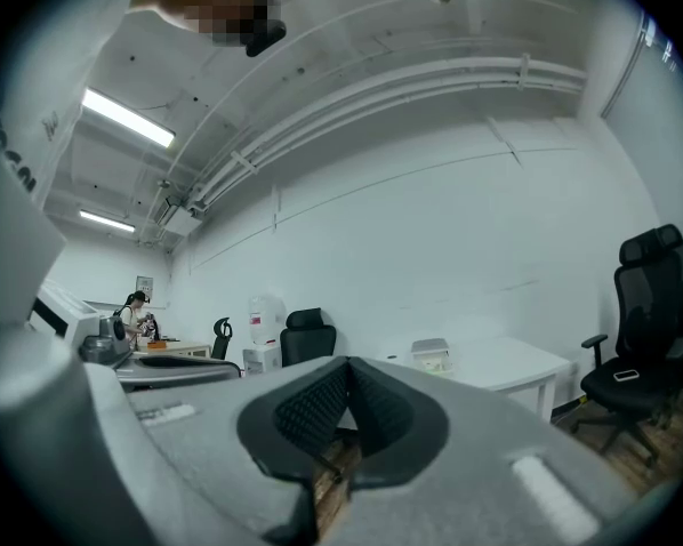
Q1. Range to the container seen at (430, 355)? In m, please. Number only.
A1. 0.8

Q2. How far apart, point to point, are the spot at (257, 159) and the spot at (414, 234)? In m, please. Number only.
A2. 1.8

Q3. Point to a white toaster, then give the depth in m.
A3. not in view

